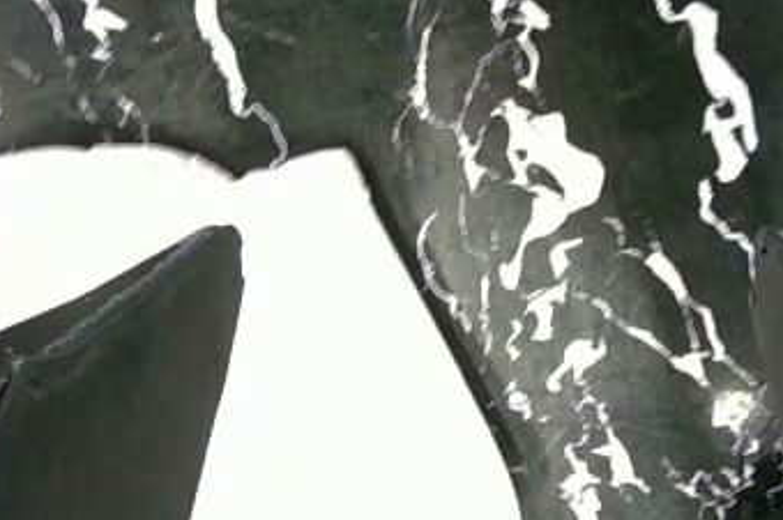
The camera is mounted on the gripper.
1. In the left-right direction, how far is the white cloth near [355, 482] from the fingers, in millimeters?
Approximately 47 mm to the left.
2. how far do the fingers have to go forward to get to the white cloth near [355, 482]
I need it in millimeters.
It's 26 mm.
